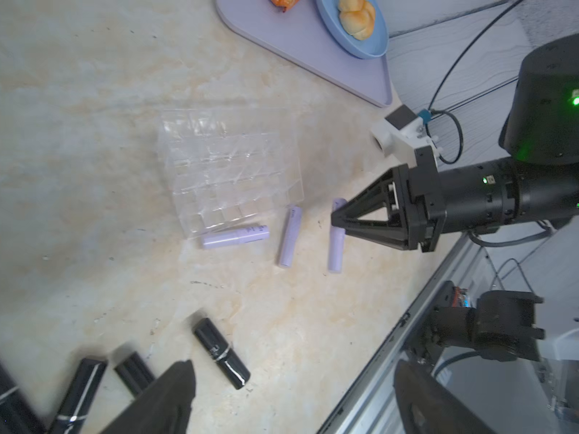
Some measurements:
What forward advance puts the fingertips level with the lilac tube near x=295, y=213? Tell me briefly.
Around 239 millimeters to go.

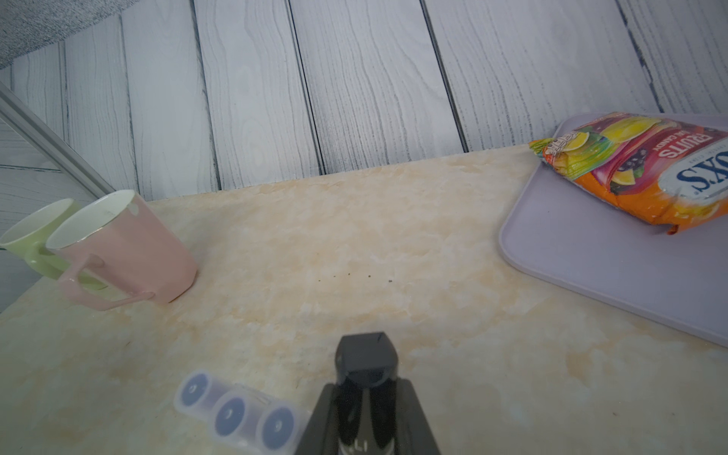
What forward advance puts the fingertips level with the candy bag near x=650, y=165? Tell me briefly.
Around 154 millimeters to go.

